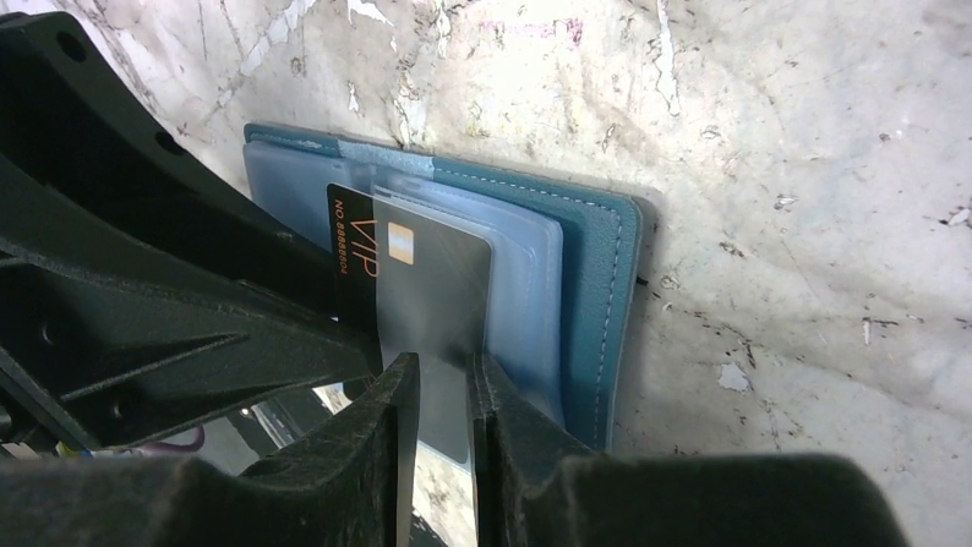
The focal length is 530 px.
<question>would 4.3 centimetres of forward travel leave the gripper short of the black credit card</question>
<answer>No.</answer>
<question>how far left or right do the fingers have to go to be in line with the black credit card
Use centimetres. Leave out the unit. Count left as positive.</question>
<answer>1.0</answer>
